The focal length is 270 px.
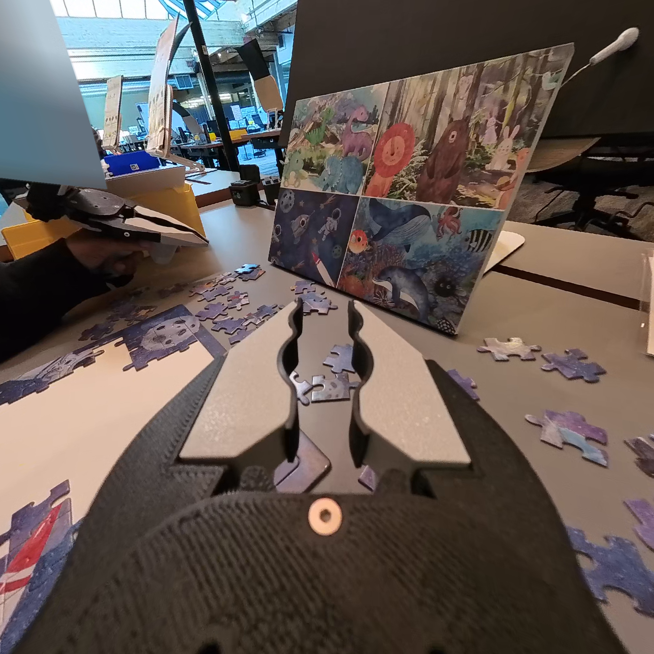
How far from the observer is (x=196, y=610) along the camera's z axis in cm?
4.0

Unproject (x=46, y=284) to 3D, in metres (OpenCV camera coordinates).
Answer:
(-0.348, -0.052, 0.340)

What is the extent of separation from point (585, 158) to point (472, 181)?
6.580 feet

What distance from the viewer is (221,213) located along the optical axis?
2.358ft

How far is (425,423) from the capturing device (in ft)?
0.235

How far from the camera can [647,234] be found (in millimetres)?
1769

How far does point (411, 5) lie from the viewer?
0.275 metres

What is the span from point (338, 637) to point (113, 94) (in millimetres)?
2868

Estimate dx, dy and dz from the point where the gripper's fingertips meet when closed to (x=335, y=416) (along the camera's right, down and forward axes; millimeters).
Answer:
(6, 82, 56)

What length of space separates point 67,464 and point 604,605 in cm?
32.3

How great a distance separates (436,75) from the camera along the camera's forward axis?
0.821ft

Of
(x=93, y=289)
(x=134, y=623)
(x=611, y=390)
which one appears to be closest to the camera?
(x=134, y=623)

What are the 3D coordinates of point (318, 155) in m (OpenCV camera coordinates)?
(-0.010, -0.220, 0.352)

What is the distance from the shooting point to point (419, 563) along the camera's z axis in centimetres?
4.4

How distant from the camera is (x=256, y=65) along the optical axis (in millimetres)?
2238

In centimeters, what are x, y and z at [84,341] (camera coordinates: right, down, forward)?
(-28.9, 1.8, 32.8)

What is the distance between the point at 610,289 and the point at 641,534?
25.2cm

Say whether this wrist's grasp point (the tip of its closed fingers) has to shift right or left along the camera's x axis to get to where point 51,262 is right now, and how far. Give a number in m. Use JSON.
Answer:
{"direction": "left", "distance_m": 0.344}

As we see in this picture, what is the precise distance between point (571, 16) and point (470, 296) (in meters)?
0.213

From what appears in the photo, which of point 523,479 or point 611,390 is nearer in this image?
point 523,479

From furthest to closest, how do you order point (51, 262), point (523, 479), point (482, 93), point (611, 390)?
point (51, 262)
point (482, 93)
point (611, 390)
point (523, 479)

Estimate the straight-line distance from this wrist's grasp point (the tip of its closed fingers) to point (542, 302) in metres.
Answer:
0.260

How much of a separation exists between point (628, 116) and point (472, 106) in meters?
0.105

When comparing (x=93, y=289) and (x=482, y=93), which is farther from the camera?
(x=93, y=289)

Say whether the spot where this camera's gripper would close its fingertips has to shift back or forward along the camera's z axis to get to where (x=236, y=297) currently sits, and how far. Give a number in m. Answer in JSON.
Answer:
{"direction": "forward", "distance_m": 0.216}

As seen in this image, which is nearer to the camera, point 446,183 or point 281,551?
point 281,551

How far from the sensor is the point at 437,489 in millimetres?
58
